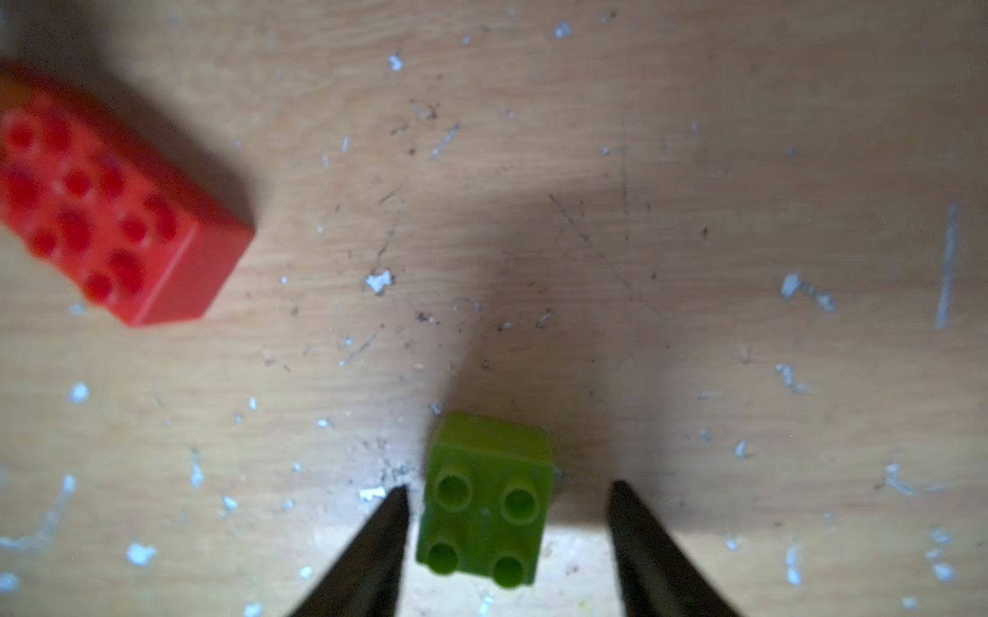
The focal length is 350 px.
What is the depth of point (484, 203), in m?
0.100
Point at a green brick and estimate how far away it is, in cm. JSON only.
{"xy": [492, 470], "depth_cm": 8.2}
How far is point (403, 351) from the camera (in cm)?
10.4
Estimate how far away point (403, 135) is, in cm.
9.9
